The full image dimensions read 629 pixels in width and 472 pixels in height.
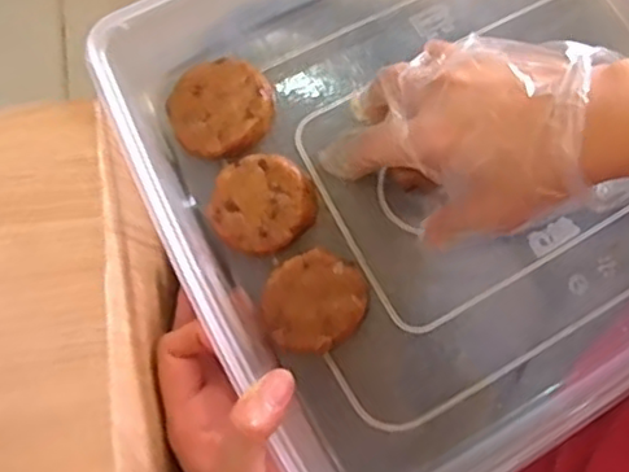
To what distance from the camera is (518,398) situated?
1.297 ft

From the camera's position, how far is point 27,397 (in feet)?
1.130

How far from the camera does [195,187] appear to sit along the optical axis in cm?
43.2

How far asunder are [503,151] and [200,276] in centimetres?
15.3

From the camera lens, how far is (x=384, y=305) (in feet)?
1.342

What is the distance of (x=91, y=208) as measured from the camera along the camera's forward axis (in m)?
0.363

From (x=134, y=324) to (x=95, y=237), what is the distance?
0.141 ft

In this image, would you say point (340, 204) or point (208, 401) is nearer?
point (208, 401)

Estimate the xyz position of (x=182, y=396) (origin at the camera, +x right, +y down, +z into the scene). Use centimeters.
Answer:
(-5.5, 7.2, 37.8)

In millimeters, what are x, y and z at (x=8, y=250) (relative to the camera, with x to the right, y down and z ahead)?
(-125, 4, 363)

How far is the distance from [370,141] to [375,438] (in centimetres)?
15.6

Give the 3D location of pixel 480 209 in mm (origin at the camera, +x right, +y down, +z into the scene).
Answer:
(78, -12, 337)

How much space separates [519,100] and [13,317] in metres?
0.233

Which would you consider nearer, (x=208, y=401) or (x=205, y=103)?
(x=208, y=401)

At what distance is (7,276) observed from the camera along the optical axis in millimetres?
360

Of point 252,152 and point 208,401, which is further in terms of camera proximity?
point 252,152

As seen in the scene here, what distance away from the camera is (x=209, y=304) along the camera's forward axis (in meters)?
0.366

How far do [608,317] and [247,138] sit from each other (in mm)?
224

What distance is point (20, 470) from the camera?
0.335 m

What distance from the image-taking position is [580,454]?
324 millimetres
